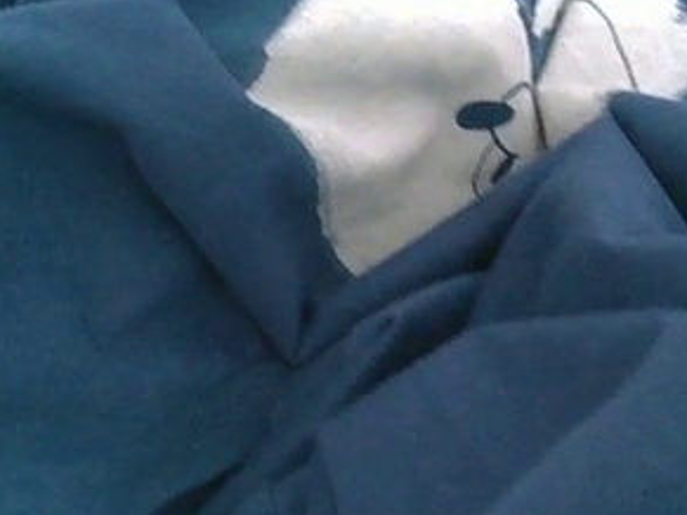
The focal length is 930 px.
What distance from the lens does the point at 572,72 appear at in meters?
0.276

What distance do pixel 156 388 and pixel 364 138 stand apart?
0.258ft

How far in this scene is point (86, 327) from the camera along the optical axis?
0.195 metres

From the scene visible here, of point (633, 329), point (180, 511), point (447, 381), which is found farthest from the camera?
point (180, 511)

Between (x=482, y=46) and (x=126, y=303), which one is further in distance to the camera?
(x=482, y=46)

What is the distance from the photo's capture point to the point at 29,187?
189 mm

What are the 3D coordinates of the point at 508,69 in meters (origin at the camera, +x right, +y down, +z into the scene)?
(0.045, -0.051, 0.252)

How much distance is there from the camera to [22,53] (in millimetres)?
183

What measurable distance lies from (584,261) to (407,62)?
0.075 metres

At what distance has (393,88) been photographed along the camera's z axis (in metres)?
0.235

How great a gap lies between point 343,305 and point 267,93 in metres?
0.054

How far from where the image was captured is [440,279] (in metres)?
0.220

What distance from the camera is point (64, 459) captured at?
0.642 ft

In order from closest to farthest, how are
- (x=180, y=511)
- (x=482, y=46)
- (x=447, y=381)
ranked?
(x=447, y=381) → (x=180, y=511) → (x=482, y=46)

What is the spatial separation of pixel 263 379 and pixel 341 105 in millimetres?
69

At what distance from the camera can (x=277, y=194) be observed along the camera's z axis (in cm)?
20.8

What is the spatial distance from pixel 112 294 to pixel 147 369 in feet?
0.059

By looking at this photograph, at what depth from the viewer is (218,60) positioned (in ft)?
0.660

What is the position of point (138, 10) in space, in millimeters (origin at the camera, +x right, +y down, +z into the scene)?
(-43, -52, 197)

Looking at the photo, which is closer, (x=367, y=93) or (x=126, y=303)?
(x=126, y=303)

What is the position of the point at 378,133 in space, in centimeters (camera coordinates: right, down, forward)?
(0.9, -3.1, 23.4)

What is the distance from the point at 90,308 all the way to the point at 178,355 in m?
0.023

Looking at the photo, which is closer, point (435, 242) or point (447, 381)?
point (447, 381)
